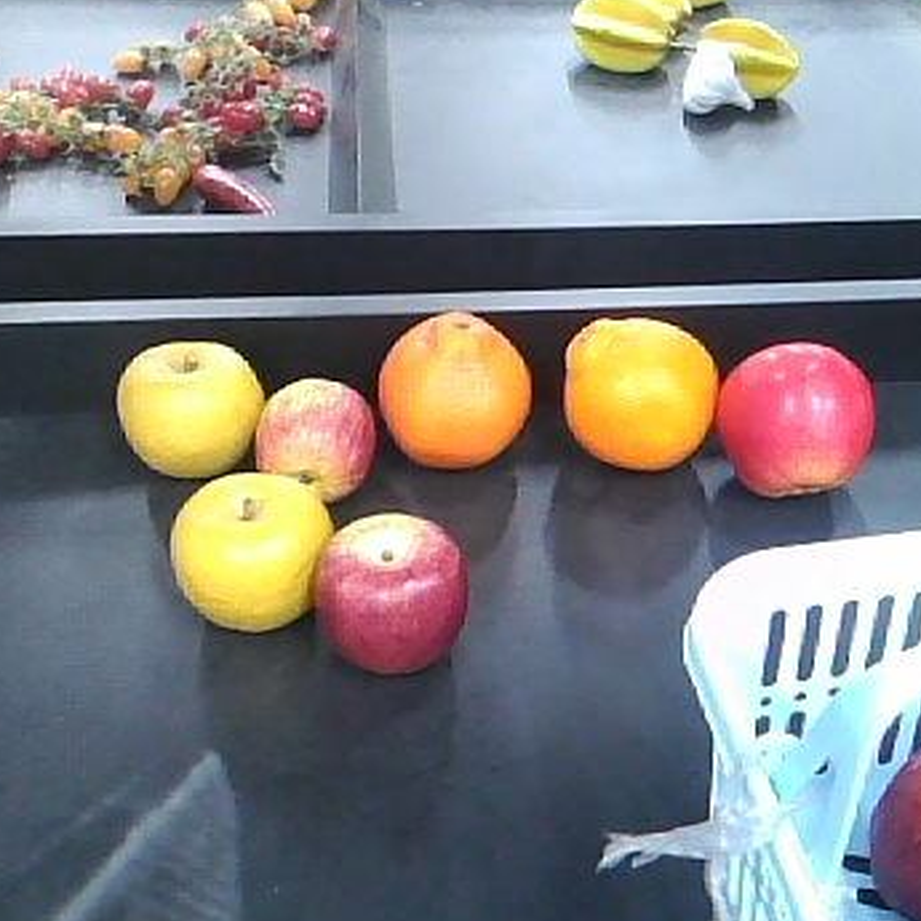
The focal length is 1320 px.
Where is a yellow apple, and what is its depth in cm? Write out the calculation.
Pixel: (193, 399)
Endpoints: (118, 409), (260, 409)
Size in pixels = 260 - 118 = 142 px
Real size ≈ 7.7 cm
Distance from the camera = focal length × real size / size in pixels = 1320 × 7.7 / 142 = 71.6 cm
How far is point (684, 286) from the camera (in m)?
0.861
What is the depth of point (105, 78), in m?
1.133
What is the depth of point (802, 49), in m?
1.351
